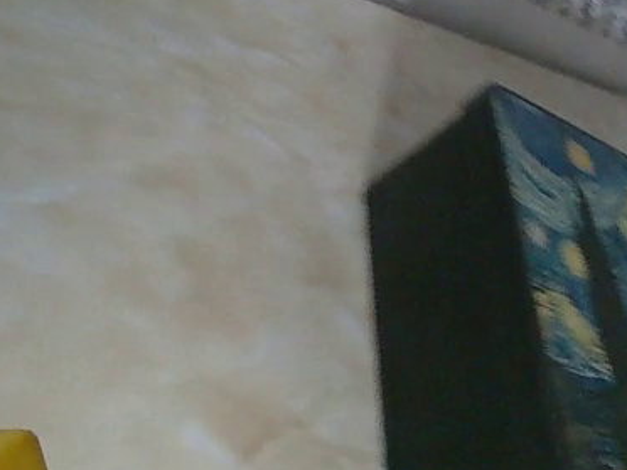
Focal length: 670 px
1. I'd like the distance from the camera to the spot at pixel (363, 391). Give it in mm. Digits only.
276
2. Does the spot at pixel (32, 334) lie farther from the camera than the spot at pixel (332, 396)?
no
3. So how far is the spot at pixel (332, 396) from the spot at pixel (32, 334) (mm)? Digits only.
116
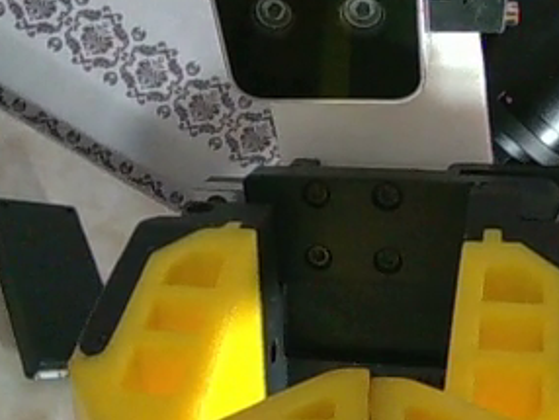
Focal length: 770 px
4. I'd like the distance from the camera to the spot at pixel (409, 8). Give it in mm. Digits only.
147
5. Does the spot at pixel (12, 272) lie farther from the camera than the spot at pixel (251, 208)?
yes
6. So how far is the spot at pixel (251, 208) from the spot at pixel (434, 190) (mm)? Digits only.
41
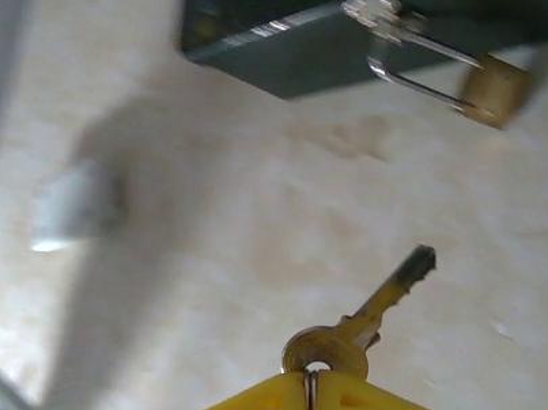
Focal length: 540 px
7. I'd like the distance from the camera to the spot at pixel (520, 311). Give it in mm. Digits only.
235
8. Does the spot at pixel (193, 399) lie farther from the camera than the spot at pixel (45, 121)?
no
9. So how far is the spot at pixel (303, 348) from the spot at pixel (46, 145) (mm)? Digits only.
535
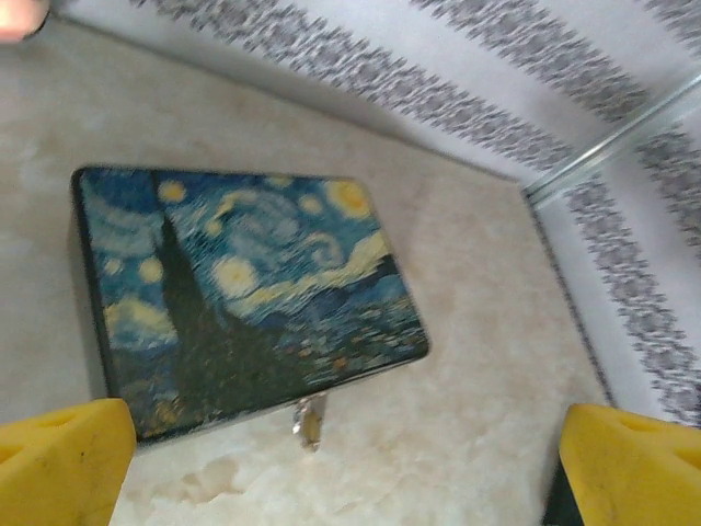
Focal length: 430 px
10. I'd like the distance from the camera to the spot at pixel (254, 396). Give it in mm. Digits only.
264
11. Does the spot at pixel (596, 151) lie farther from the camera than the spot at pixel (122, 243)?
yes
12. So how far is the spot at pixel (531, 462) from the spot at pixel (194, 198) (mm)? Digits only.
460
